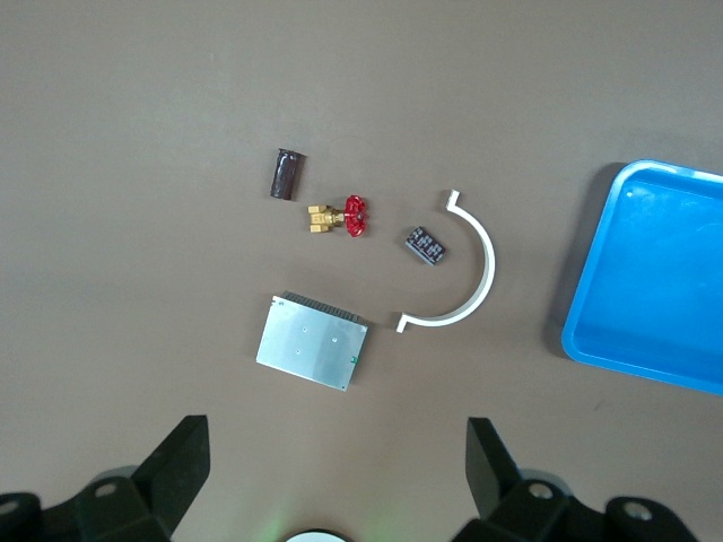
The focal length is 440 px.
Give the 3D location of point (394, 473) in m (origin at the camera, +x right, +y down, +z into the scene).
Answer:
(0.045, 0.298, 0.656)

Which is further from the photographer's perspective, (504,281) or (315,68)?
(504,281)

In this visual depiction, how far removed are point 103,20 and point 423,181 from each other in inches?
17.92

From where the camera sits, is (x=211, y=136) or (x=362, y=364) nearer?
(x=211, y=136)

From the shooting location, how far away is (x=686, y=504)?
63.6cm

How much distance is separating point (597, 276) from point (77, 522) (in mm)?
607

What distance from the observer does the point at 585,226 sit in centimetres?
56.4

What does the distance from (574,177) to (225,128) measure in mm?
453

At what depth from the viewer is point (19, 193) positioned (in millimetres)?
605

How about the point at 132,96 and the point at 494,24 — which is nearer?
the point at 494,24

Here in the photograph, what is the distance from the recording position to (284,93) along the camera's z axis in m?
0.555

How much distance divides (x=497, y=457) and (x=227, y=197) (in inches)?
21.22

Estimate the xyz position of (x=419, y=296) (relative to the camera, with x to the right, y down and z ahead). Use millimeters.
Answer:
(74, 28, 598)

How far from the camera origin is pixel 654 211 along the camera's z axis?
0.554 metres

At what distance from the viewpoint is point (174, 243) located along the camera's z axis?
1.986 ft

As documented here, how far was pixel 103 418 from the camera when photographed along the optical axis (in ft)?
2.196

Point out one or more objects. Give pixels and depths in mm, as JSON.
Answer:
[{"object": "capacitor", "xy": [288, 174], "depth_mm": 555}]

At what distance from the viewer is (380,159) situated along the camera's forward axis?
56.4cm
